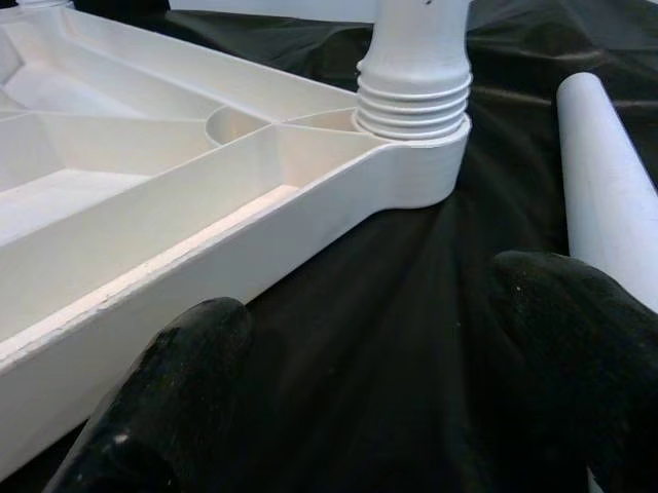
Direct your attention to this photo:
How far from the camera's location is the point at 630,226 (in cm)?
12.8

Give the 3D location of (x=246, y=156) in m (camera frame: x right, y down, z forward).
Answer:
(-0.032, -0.034, 0.163)

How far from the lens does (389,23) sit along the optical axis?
0.14m

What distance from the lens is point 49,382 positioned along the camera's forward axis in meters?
0.09

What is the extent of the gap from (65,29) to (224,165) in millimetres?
273

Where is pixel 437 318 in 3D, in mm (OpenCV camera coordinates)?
(33, 23, 126)

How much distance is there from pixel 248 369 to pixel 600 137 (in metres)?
0.17

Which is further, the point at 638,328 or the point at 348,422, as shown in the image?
the point at 348,422

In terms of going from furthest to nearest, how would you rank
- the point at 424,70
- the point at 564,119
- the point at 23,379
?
the point at 564,119
the point at 424,70
the point at 23,379

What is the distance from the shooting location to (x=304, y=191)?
0.12 metres

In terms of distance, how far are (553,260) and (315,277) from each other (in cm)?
7.6

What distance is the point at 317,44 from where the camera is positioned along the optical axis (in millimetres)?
361

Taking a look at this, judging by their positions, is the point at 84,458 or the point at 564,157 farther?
the point at 564,157

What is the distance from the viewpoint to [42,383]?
8.6cm

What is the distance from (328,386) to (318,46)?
32.3 cm

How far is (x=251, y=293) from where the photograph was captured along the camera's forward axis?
0.13 metres

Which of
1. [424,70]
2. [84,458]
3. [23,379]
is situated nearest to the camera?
[84,458]

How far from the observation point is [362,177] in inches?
5.81

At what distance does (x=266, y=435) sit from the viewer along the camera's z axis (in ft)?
0.32

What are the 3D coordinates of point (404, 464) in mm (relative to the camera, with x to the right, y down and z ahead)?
(17, 50, 93)

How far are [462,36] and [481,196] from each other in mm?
69

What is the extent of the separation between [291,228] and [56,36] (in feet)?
1.06

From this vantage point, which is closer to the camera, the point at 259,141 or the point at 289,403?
the point at 289,403
